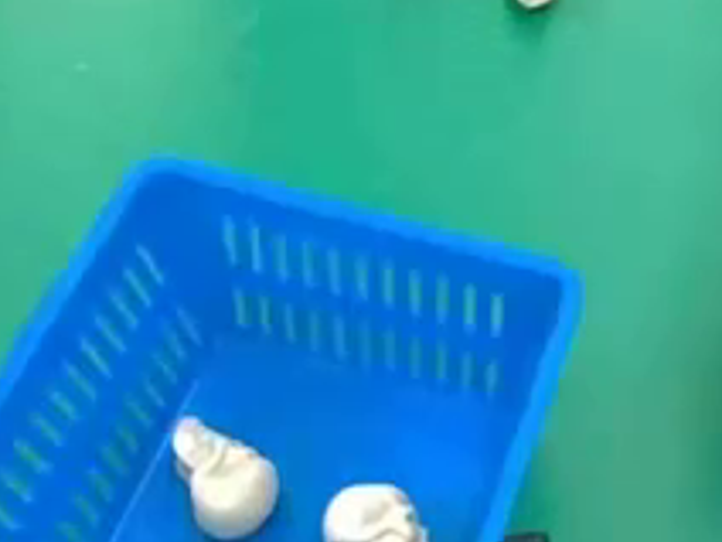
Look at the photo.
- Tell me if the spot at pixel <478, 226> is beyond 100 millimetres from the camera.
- yes
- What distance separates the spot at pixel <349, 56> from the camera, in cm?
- 38.5 centimetres
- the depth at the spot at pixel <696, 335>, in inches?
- 12.3 inches
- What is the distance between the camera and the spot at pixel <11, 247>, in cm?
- 35.1 centimetres
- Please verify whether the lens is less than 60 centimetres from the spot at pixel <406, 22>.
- yes
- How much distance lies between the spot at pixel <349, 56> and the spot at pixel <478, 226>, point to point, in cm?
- 8.1 centimetres
